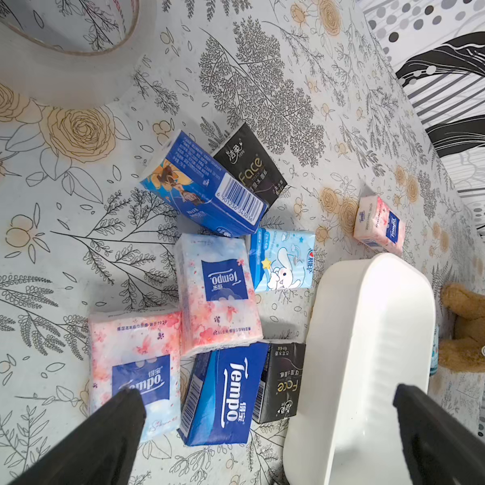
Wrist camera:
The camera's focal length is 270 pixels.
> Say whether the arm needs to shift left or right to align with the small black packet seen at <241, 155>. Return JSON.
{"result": "left"}
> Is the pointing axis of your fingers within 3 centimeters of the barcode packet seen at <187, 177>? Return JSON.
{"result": false}
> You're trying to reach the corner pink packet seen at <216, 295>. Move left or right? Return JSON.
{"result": "left"}
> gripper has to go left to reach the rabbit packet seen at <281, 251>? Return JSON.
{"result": false}
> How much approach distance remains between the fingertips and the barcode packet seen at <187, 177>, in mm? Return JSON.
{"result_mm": 101}
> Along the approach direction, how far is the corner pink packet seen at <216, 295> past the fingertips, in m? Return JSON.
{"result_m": 0.086}
